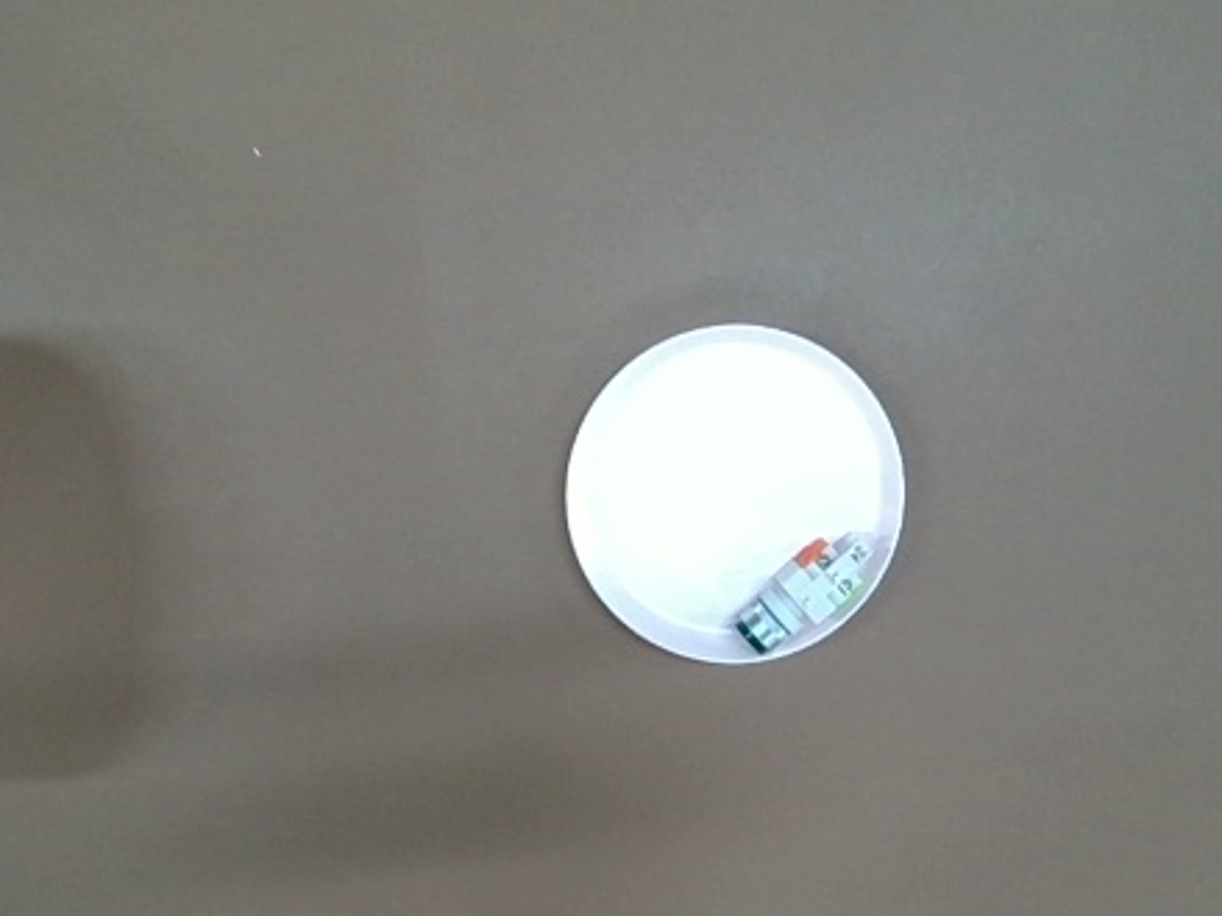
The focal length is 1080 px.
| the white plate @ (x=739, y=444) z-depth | 59.7 cm |
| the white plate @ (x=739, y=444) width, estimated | 18.4 cm |
